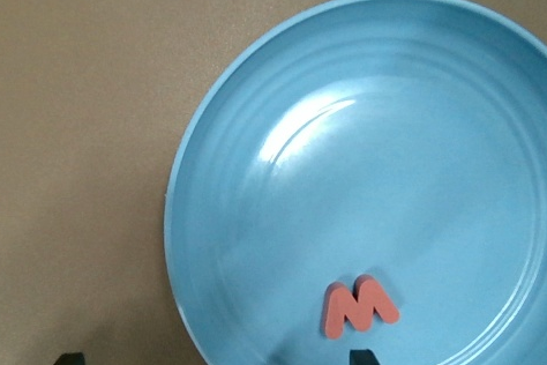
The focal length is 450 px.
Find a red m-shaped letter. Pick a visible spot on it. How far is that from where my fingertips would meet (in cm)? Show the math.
Where the fingertips would meet: pixel (218, 357), depth: about 16.4 cm
Red m-shaped letter: pixel (342, 307), depth: about 20.5 cm
Forward = object depth - fingertip depth = 20.5 - 16.4 = 4.1 cm
Right of the fingertips: about 5.4 cm
Down from the fingertips: about -0.8 cm
Total distance = sqrt(forward^2 + right^2 + down^2) = sqrt(4.1^2 + 5.4^2 + (-0.8)^2) = 6.8 cm
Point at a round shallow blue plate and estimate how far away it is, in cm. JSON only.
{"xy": [398, 138], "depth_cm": 20.7}
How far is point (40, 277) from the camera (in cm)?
20.6
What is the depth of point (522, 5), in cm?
21.0
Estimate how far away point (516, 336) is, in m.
0.209
